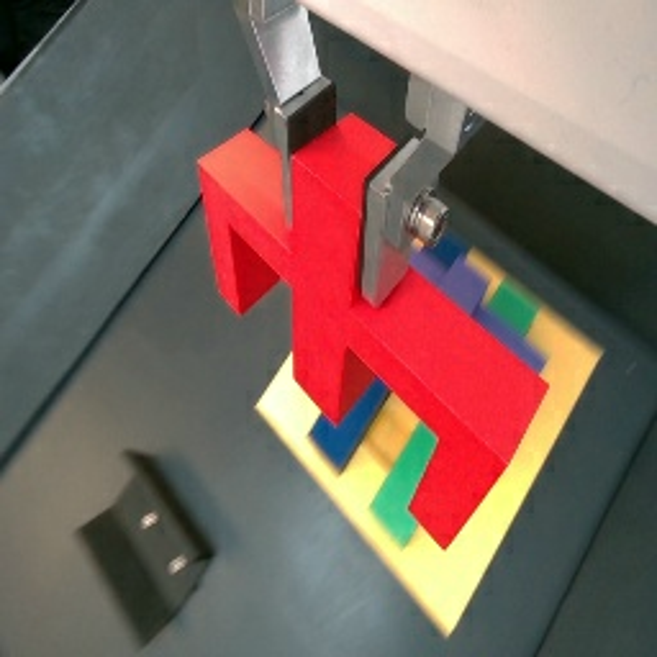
1. If you measured straight from the surface at (624, 617) to the surface at (424, 375) with a ruler, what would you get? Give it in cm. Round it. Leave out the unit.
33
2. How far does the camera sit from the surface at (632, 596)? Give it in cm. Round it. Leave out the unit.
33
3. Range to the surface at (617, 204)? Give it in cm. Round it. Leave out the unit.
35
4. Verify: the surface at (624, 617) has smaller depth from the camera than the surface at (57, 301). Reply YES or NO.
YES.
5. Estimate the true distance between the surface at (617, 204) and the surface at (121, 360). Give it in cm. Round it. Leave out the unit.
55
